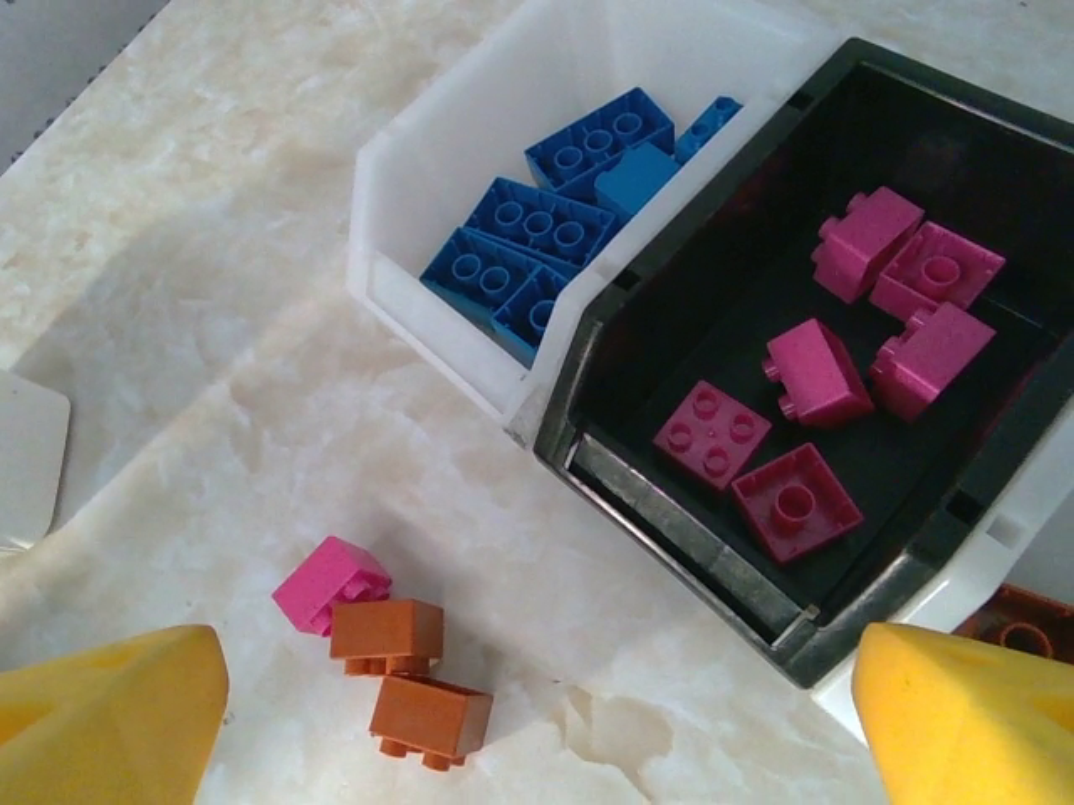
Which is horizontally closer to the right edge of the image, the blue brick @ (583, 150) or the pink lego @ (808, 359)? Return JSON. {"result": "the pink lego"}
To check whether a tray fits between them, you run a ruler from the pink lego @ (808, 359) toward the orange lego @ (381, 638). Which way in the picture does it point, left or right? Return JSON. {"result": "left"}
